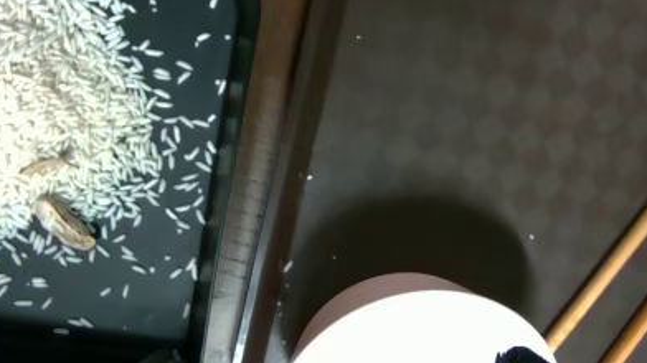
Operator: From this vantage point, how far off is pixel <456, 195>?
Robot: 9.3 inches
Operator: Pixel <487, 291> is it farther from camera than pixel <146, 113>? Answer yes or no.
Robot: yes
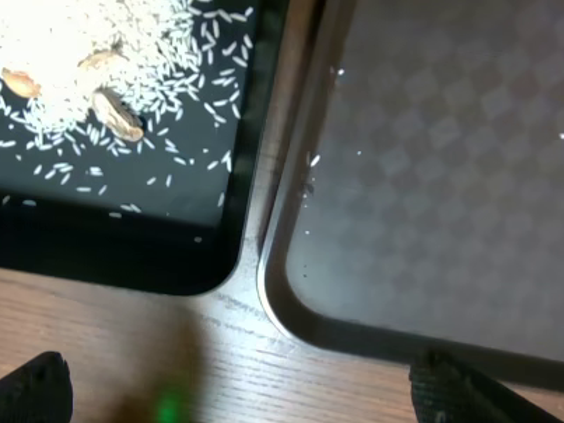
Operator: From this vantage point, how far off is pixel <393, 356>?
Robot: 10.0 inches
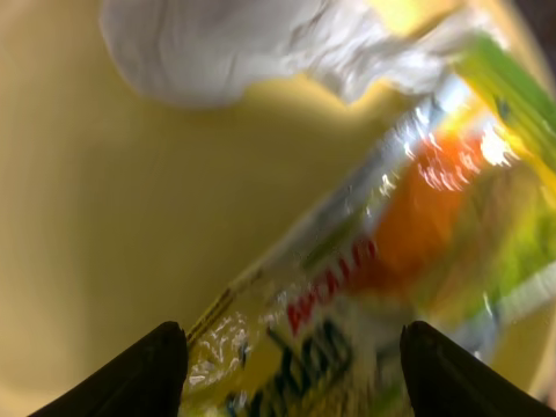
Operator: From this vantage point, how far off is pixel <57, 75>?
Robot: 4.3 inches
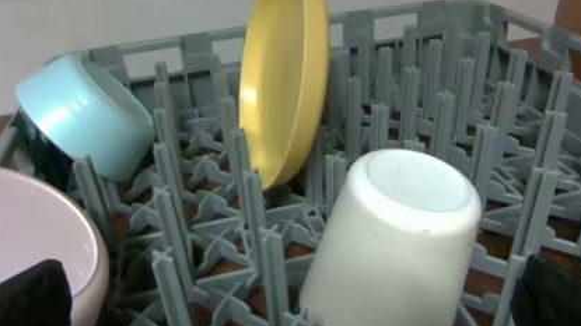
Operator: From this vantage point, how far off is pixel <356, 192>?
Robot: 7.4 inches
